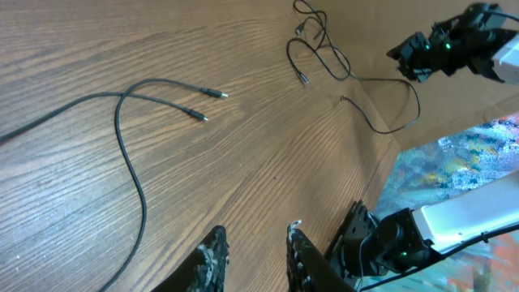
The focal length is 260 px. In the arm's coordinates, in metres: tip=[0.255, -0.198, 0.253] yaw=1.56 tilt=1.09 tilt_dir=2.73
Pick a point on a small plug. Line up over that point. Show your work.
Small plug: at (212, 92)
Spot straight below the gripper: (111, 270)
Gap right in the image ≈ 0.088 m
Gap up in the image ≈ 0.283 m
Image right, in the arm's axes = (cos(yaw), sin(yaw)) = (cos(1.56), sin(1.56)) = (0.011, 1.000)
Image up, in the arm's axes = (-sin(yaw), cos(yaw)) = (-1.000, 0.011)
Move = gap right × image right + gap up × image up = 0.088 × (0.011, 1.000) + 0.283 × (-1.000, 0.011) = (-0.282, 0.091) m
Target = tip + move = (0.255, -0.198) + (-0.282, 0.091) = (-0.027, -0.107) m
Distance to move = √((-0.282)² + 0.091²) = 0.296 m
Lined up before the move (within 0.02 m)? 0.296 ≥ 0.02, so no
